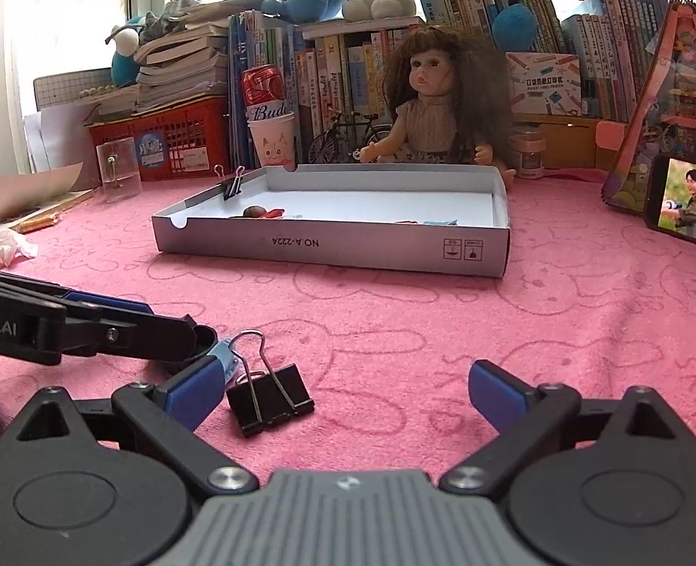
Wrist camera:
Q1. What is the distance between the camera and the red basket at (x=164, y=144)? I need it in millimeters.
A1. About 727 mm.

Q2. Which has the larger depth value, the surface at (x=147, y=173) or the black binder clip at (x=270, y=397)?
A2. The surface at (x=147, y=173).

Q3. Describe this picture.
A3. A gripper with blue pads reaches over a pink cloth holding a black binder clip and a shallow box, with a long-haired doll, a red basket and rows of books behind them.

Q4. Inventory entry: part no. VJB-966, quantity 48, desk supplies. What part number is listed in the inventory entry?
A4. VJB-966

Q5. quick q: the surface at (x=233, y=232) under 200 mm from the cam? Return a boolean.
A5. False

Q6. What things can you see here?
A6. I can see black binder clips, a shallow box, a doll, books, a red basket, a red can, a cup, a small model bicycle, a phone and part of another robot arm or gripper on a pink cloth.

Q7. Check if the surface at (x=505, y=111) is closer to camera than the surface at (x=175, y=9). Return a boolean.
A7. True

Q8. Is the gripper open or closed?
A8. The gripper is open, with a wide gap between its jaws.

